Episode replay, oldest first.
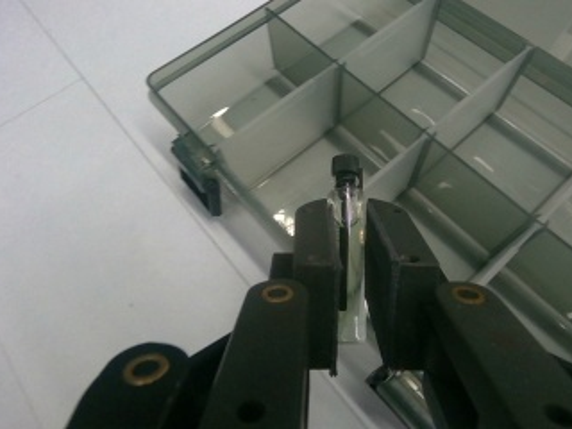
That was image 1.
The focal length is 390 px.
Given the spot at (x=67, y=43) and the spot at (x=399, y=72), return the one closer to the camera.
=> the spot at (x=399, y=72)
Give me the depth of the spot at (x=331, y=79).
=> roughly 16.1 centimetres
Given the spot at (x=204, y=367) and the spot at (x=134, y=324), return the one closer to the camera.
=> the spot at (x=204, y=367)
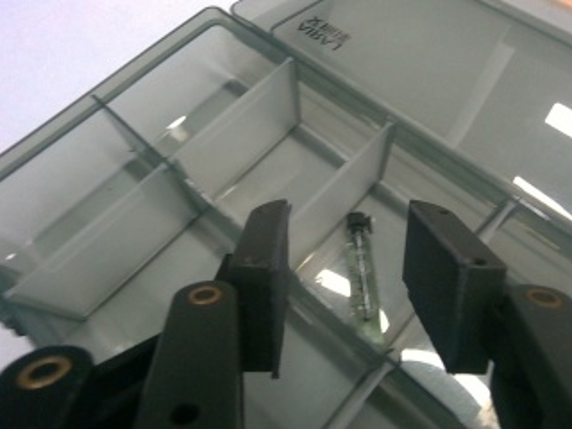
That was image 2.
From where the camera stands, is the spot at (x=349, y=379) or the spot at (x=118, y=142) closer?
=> the spot at (x=349, y=379)
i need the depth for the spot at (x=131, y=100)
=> roughly 16.8 centimetres
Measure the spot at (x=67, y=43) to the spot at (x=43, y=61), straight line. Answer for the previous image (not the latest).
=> roughly 1.7 centimetres
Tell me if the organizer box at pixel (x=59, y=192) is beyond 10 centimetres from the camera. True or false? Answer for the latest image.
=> true
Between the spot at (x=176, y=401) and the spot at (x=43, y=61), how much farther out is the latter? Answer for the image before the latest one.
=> roughly 18.0 centimetres
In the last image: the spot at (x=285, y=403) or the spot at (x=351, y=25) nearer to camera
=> the spot at (x=285, y=403)
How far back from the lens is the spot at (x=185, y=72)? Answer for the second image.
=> roughly 18.3 centimetres
